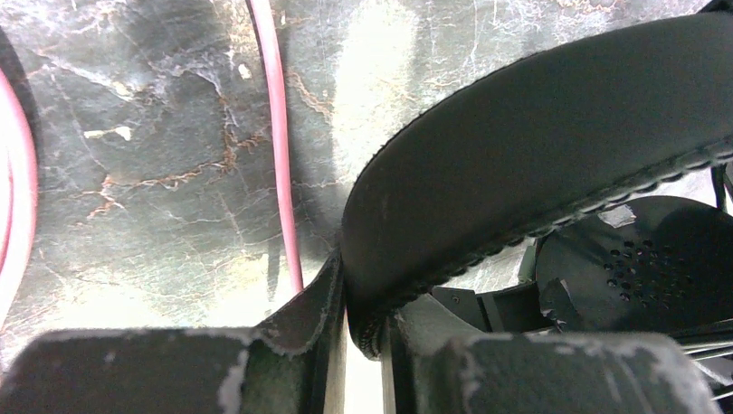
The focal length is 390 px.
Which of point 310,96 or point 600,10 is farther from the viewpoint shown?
point 600,10

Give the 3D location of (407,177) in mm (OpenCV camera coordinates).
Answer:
(8, -6, 79)

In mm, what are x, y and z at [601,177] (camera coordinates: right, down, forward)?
(37, -5, 60)

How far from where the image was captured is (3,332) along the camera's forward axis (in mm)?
103

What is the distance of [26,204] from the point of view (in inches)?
3.40

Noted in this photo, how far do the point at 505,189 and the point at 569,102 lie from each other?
1.8cm

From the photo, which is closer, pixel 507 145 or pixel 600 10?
pixel 507 145

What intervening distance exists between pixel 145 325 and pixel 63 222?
0.048m

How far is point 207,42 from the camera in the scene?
0.089 m

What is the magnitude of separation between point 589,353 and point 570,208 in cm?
3.5

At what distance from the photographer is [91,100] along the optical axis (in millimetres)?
84

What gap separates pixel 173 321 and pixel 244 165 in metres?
0.060

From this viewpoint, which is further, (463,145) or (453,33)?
(453,33)

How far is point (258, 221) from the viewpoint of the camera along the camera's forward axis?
12.3 cm

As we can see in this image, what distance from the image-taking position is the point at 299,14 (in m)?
0.095

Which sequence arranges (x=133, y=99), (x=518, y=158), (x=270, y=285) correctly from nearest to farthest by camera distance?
(x=518, y=158)
(x=133, y=99)
(x=270, y=285)

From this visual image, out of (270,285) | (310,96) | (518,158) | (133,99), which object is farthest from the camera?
(270,285)

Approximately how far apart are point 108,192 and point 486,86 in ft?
0.302

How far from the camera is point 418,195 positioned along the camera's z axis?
7.6 cm

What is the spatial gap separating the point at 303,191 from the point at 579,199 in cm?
8.4

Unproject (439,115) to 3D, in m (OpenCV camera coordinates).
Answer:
(0.015, -0.019, 0.079)

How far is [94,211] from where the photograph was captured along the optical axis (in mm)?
97

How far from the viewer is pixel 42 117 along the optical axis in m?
0.082
